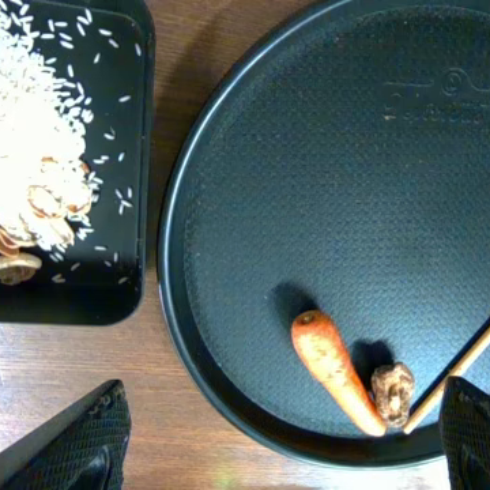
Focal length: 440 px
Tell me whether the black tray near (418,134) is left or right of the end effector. right
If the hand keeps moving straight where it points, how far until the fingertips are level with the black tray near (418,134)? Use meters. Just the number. 0.231
